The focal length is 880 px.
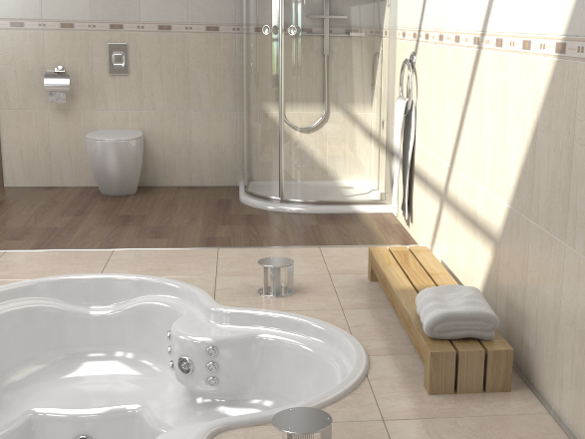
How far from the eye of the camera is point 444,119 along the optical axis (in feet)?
12.7

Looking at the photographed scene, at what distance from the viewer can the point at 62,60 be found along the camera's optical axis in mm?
5815

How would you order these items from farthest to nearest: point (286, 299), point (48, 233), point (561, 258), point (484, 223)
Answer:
1. point (48, 233)
2. point (286, 299)
3. point (484, 223)
4. point (561, 258)

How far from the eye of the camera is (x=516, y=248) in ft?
9.41

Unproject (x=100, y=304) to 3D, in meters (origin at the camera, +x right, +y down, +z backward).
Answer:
(-0.82, 0.37, -3.88)

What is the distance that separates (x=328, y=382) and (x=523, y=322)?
0.73 meters

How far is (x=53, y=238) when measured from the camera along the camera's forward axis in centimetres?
458

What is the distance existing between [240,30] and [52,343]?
277 centimetres

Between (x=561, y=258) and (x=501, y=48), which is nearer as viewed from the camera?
(x=561, y=258)

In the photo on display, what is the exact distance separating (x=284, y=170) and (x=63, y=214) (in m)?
1.28

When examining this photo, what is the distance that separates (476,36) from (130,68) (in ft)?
10.1

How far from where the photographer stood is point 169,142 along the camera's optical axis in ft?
19.6

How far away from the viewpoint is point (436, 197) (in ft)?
13.3

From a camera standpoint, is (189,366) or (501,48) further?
(189,366)

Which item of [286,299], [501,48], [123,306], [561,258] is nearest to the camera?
[561,258]

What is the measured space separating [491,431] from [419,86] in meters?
2.38

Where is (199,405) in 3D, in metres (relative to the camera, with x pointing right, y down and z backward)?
(-0.36, 0.72, -3.43)

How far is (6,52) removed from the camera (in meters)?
5.79

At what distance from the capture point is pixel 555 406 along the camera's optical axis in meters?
2.51

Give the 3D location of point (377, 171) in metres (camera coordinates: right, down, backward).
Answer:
(0.50, -0.29, -5.21)

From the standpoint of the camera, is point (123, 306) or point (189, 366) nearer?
point (189, 366)

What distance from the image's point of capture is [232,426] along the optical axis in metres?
2.44

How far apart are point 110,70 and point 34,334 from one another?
8.32 feet
